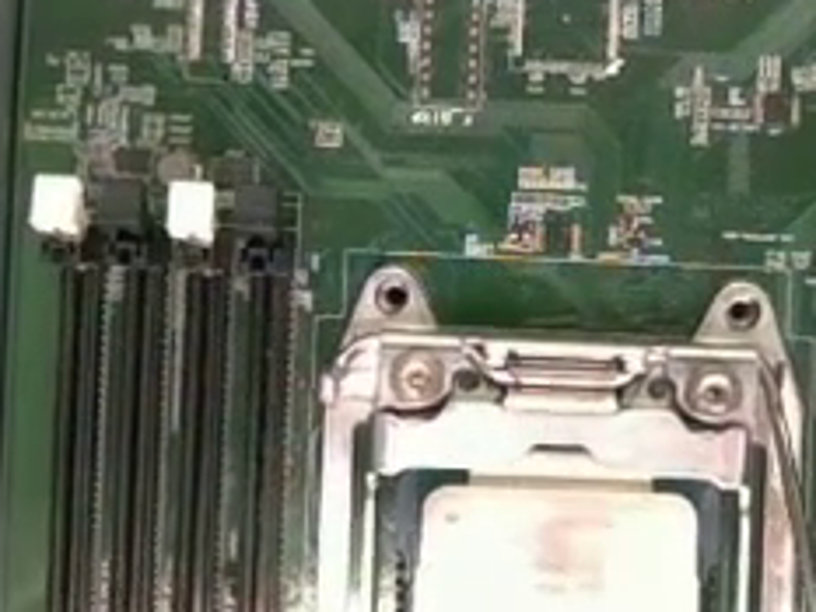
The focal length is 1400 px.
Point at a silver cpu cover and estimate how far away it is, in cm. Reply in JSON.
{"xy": [551, 505], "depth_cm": 21.3}
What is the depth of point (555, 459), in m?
0.215
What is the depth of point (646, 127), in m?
0.223
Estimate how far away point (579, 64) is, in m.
0.223
